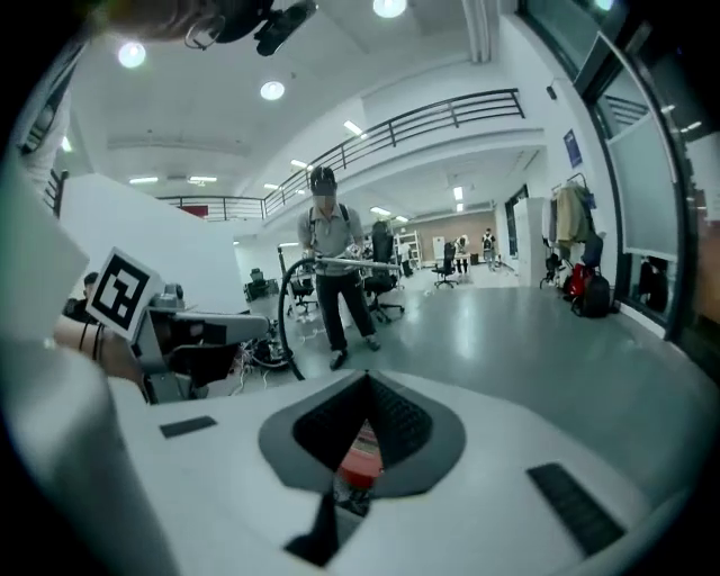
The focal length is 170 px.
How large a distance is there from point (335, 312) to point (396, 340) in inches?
26.97

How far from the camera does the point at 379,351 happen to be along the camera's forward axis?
148.0cm

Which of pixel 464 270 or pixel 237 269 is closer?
pixel 237 269

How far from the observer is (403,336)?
5.502 feet

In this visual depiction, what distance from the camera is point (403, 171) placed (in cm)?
294.2

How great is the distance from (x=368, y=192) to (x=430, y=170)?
1.619m

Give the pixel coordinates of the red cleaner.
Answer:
(362, 456)

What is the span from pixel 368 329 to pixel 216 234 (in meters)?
4.244

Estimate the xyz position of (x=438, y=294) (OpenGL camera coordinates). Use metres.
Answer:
(1.308, -0.177, -2.930)

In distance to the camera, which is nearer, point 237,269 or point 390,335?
point 390,335

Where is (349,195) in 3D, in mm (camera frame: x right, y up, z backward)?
(-427, 2264, -3980)

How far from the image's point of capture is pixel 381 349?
1507 mm

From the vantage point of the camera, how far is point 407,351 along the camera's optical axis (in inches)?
55.31

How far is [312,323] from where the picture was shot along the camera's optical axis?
99.16 inches

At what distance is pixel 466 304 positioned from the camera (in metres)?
2.209

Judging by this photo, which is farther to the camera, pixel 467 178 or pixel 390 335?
pixel 467 178

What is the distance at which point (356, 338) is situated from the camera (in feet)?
5.942

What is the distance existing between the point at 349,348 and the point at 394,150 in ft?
11.581
